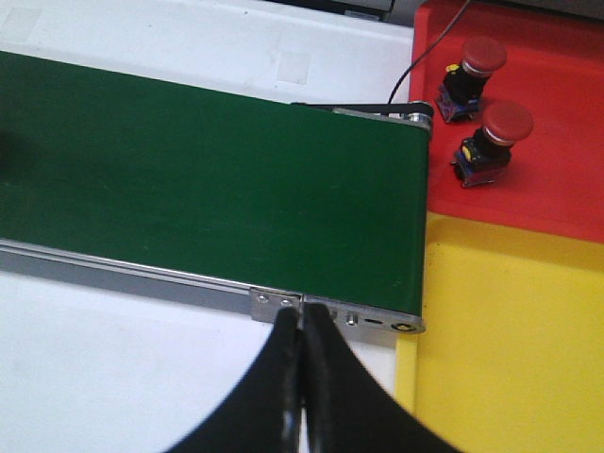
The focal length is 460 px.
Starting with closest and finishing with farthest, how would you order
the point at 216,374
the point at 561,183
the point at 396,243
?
the point at 396,243, the point at 216,374, the point at 561,183

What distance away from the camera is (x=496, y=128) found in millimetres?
358

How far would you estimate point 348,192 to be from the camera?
0.33 m

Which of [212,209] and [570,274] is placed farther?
[570,274]

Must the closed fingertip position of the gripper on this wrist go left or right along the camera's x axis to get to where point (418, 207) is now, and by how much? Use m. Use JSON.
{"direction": "right", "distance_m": 0.082}

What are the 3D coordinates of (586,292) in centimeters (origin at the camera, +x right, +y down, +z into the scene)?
(23.4, 6.2, 38.1)

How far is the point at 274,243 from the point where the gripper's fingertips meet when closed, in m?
0.19

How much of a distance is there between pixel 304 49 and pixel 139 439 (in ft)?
1.25

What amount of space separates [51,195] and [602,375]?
1.364ft

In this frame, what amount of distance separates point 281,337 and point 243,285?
0.20 meters

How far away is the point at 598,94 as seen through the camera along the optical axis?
0.49m

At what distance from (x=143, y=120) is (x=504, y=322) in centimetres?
31.5

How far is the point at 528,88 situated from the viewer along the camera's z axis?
485 millimetres

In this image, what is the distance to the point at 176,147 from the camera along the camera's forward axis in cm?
33.6

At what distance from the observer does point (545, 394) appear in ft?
1.12

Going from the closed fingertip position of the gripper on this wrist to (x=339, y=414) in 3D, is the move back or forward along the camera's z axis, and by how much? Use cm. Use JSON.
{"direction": "back", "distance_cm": 4.8}

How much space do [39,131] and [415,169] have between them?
0.27 m

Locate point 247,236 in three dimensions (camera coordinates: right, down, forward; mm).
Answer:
(-34, 14, 310)

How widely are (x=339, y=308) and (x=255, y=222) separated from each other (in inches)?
3.15

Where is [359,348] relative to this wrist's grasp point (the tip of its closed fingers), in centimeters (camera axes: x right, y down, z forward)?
(4.2, 6.8, 23.5)

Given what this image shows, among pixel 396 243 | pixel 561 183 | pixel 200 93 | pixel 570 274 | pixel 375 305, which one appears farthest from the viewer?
pixel 561 183

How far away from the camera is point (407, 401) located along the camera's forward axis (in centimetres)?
31.5

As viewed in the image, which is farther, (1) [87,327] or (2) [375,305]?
(1) [87,327]

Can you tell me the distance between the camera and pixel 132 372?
332 millimetres

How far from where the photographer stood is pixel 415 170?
34.3cm

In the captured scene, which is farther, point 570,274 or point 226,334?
point 570,274

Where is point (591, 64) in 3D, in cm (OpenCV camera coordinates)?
(31.3, -16.2, 50.2)
